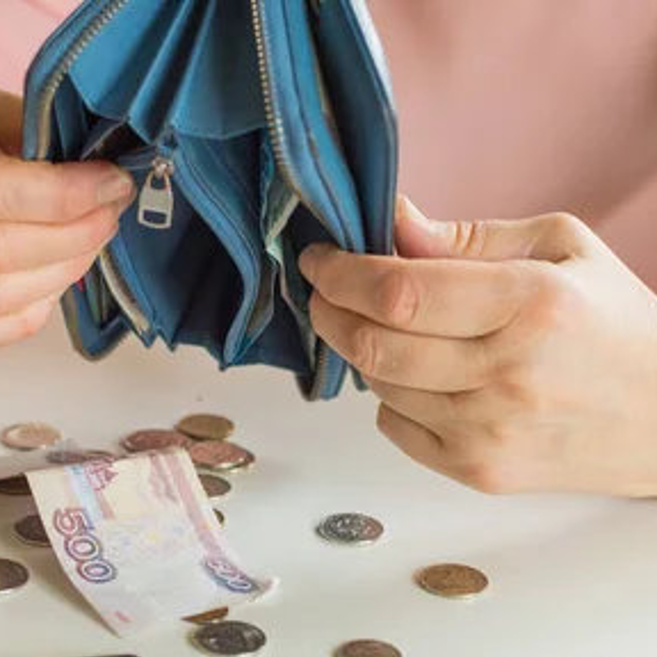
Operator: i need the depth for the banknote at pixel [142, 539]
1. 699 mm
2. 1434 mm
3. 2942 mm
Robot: 1. 699 mm
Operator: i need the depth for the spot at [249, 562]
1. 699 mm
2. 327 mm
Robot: 1. 699 mm
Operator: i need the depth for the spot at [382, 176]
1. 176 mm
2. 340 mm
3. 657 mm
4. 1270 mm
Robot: 3. 657 mm
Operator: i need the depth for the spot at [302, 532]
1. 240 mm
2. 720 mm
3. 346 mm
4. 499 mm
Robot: 2. 720 mm
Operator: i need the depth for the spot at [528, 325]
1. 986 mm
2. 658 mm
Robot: 2. 658 mm
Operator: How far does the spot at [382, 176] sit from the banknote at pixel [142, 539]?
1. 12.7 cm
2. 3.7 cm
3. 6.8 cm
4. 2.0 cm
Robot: 1. 12.7 cm
